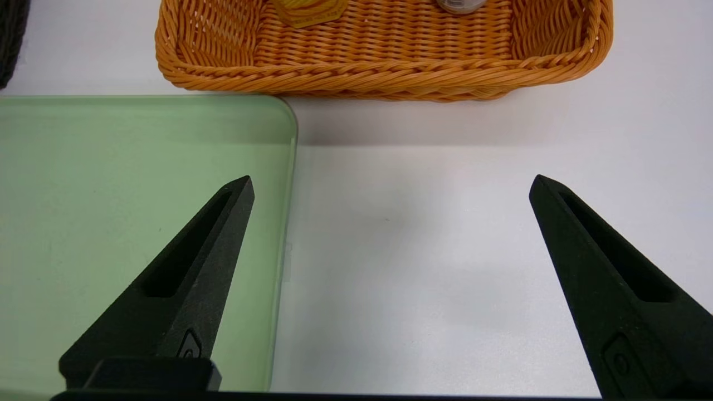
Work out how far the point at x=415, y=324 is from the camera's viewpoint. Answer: ~270 millimetres.
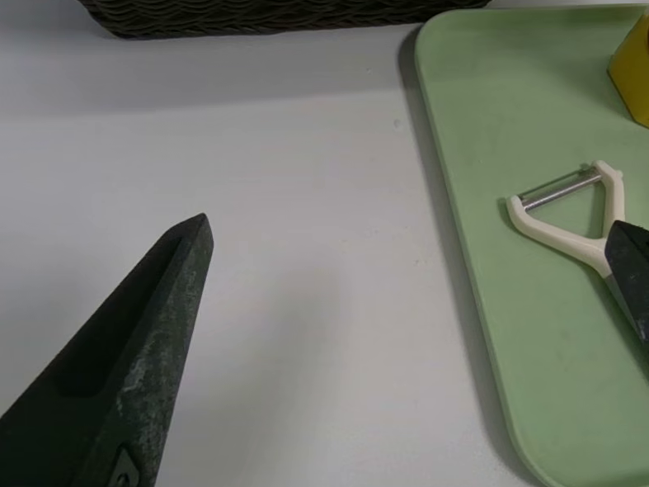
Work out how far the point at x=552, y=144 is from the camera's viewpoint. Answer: ~289 millimetres.
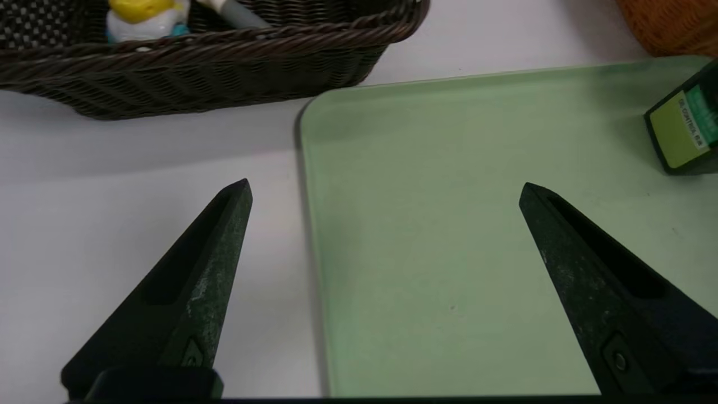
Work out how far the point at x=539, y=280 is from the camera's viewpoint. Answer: ~258 millimetres.
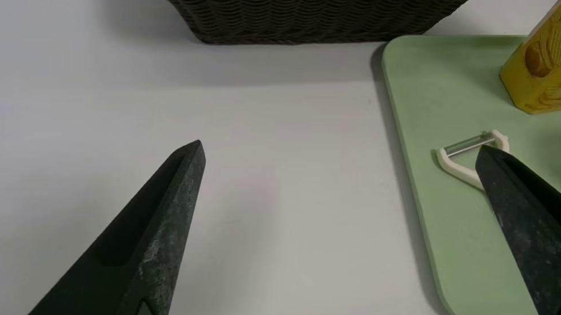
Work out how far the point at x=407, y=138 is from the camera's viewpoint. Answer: ~309 millimetres.
